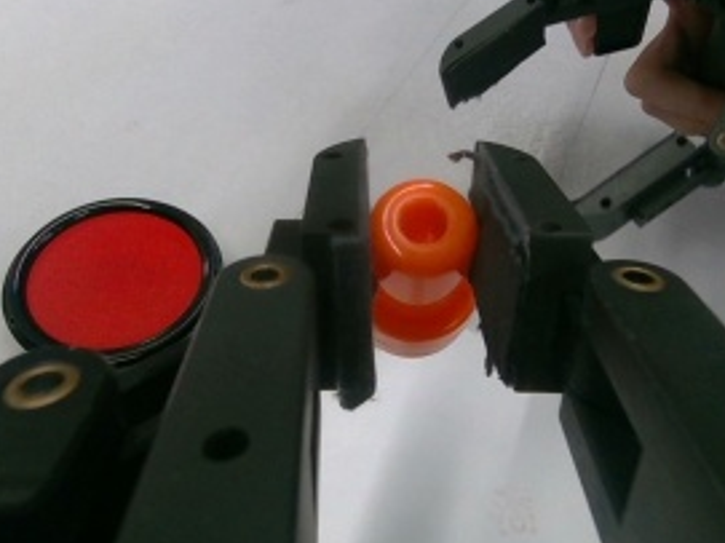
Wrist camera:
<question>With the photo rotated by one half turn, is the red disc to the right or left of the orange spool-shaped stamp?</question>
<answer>Right</answer>
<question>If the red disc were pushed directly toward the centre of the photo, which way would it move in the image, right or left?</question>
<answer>Right</answer>
